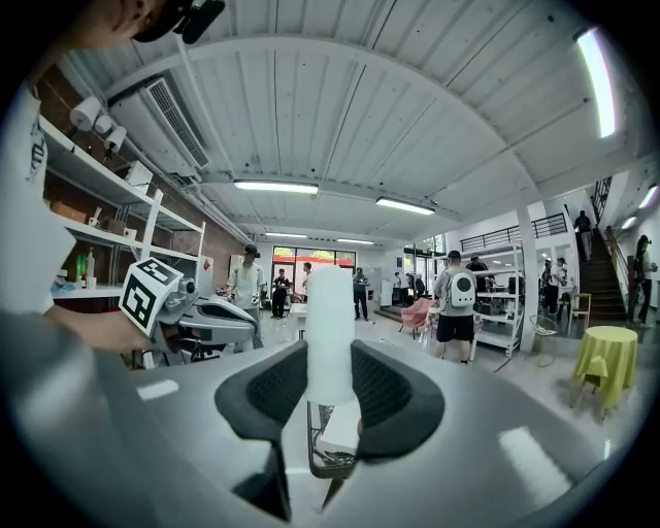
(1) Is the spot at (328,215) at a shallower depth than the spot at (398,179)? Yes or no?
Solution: no
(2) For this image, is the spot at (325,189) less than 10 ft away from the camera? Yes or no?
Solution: yes
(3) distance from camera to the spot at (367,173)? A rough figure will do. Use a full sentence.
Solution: From the lens, the spot at (367,173) is about 7 ft away.
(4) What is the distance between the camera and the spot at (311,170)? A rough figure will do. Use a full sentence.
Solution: The depth of the spot at (311,170) is 7 ft.
